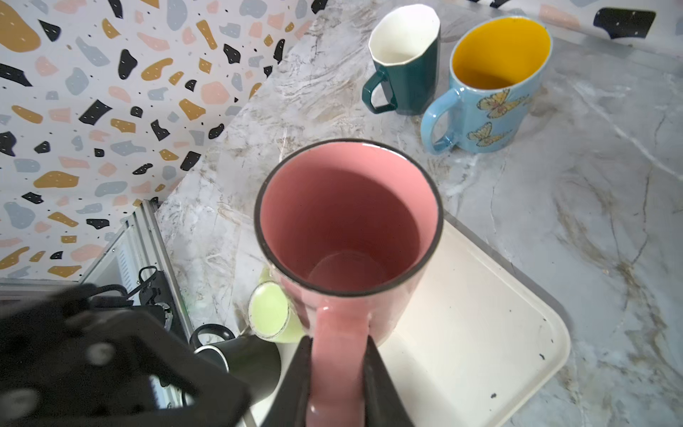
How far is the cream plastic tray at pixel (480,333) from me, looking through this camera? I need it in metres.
0.267 metres
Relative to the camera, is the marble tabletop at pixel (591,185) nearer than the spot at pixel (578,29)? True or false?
true
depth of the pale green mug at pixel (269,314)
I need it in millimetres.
264 millimetres
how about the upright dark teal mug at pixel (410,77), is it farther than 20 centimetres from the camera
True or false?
true
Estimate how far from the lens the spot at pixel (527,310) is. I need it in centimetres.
25.7 centimetres
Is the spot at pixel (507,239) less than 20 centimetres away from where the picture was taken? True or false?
false
